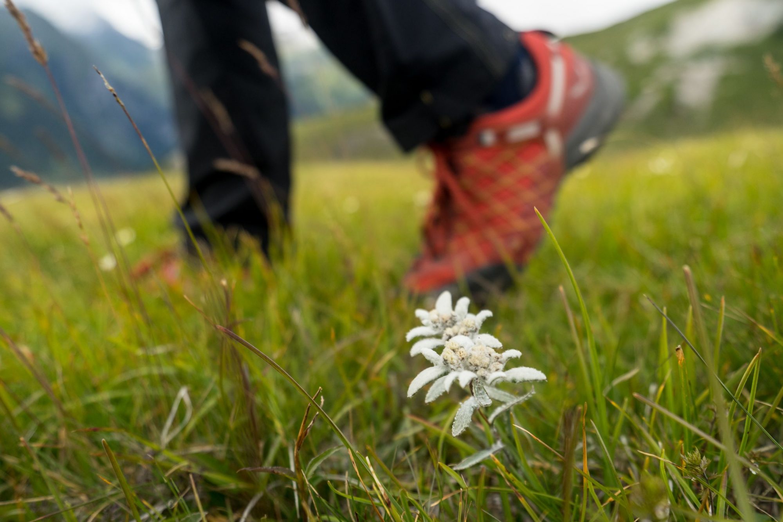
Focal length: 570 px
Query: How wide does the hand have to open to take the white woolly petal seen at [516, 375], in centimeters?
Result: 0.5
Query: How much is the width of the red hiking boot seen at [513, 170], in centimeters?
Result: 10.3
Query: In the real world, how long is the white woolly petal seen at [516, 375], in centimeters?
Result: 2.0
